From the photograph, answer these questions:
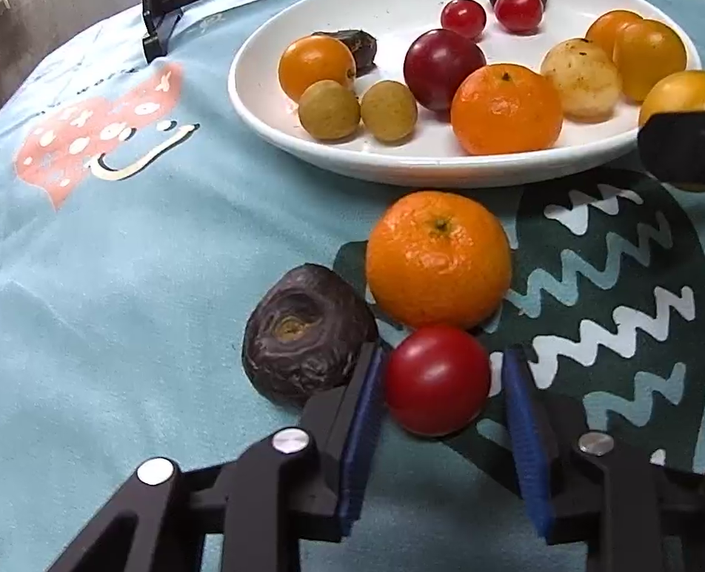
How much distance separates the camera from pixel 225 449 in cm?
13.6

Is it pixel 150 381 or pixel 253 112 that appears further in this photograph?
pixel 253 112

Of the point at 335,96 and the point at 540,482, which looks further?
the point at 335,96

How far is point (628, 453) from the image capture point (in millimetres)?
67

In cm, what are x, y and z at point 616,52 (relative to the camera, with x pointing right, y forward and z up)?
(12.0, 16.6, 10.9)

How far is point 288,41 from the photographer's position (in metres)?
0.259

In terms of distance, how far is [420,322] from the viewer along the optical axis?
0.131m

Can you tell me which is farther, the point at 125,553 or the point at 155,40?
the point at 155,40

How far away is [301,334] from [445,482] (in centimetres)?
5.9

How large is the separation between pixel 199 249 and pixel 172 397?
0.217ft

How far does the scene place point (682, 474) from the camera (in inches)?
2.53

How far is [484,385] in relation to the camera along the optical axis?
11.6 cm

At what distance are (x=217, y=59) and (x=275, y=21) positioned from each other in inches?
2.79

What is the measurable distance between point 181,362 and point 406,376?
0.089 meters

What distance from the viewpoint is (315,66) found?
201mm

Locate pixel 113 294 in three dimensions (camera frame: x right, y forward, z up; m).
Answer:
(-0.108, 0.184, -0.006)

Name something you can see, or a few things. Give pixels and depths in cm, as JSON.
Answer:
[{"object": "red tomato", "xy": [438, 380], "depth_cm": 11.1}, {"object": "desk", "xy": [72, 327], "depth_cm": 17.8}]

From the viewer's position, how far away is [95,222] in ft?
0.714
